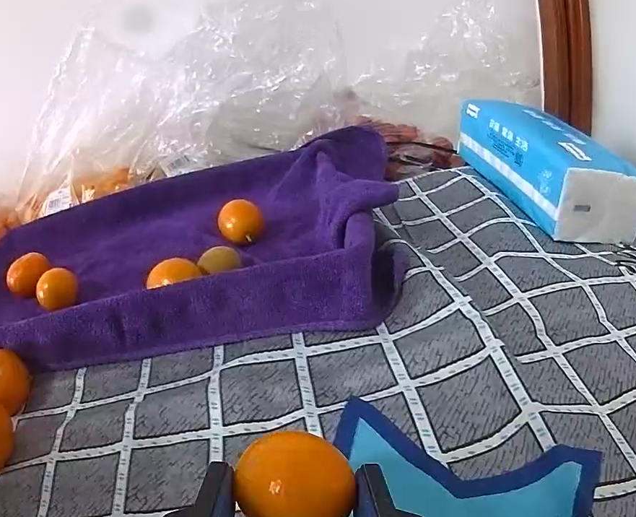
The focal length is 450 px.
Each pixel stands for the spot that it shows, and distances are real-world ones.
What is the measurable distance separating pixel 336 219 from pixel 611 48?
469 millimetres

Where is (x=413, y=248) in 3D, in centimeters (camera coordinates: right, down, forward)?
(5.9, -0.8, 27.2)

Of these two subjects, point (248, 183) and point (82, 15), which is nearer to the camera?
point (248, 183)

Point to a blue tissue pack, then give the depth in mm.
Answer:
(546, 175), 262 mm

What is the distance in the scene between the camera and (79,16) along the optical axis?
44.8 centimetres

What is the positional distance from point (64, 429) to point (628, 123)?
2.060 ft

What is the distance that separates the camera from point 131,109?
1.503ft

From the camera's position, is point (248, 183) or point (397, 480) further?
point (248, 183)

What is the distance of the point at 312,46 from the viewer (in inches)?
14.09

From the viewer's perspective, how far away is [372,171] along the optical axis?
0.386 meters

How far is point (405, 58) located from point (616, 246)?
0.359 metres

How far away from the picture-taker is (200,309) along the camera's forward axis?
0.219 metres

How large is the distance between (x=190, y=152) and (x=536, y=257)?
31.8 centimetres

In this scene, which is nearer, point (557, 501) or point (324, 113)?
point (557, 501)

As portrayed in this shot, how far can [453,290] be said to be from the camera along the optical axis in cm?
22.1

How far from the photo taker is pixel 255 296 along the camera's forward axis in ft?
0.718

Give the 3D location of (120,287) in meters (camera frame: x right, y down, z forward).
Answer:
(-0.139, 0.015, 0.293)

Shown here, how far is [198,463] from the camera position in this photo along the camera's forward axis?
6.29 inches
